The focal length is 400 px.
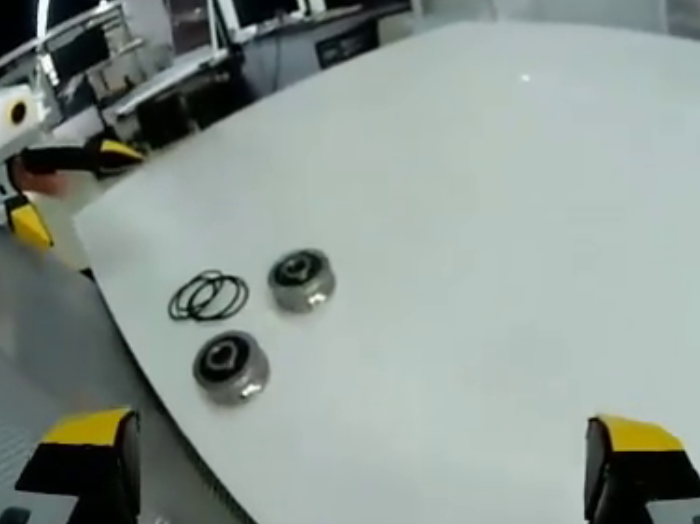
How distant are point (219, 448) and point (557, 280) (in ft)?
0.68

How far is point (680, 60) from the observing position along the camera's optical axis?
464 mm

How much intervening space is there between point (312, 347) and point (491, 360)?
0.10m

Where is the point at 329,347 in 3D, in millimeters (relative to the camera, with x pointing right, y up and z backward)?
(-11, -48, -215)

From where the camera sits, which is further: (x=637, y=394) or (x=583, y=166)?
(x=583, y=166)

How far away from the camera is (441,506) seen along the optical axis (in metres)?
0.13

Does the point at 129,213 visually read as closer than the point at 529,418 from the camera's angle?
No

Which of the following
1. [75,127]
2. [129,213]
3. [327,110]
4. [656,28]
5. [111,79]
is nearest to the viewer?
[129,213]

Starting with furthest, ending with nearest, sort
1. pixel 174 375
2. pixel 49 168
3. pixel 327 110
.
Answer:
pixel 327 110, pixel 49 168, pixel 174 375

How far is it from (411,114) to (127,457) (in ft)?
1.50

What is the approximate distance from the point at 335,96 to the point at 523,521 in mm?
618

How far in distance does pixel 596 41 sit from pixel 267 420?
881 mm

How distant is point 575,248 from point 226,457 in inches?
9.20

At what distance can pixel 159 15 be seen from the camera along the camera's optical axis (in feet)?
12.80

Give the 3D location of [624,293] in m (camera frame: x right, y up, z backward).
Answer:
(0.154, -0.022, -0.183)

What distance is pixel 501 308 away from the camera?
0.20 metres

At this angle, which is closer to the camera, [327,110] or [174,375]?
[174,375]

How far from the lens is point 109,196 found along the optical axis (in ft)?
1.73

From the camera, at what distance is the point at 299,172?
0.40 meters

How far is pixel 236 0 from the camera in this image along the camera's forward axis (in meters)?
2.16

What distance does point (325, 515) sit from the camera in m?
0.14

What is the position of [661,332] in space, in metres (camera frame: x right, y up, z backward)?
(0.161, -0.042, -0.156)

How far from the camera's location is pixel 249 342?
0.680ft
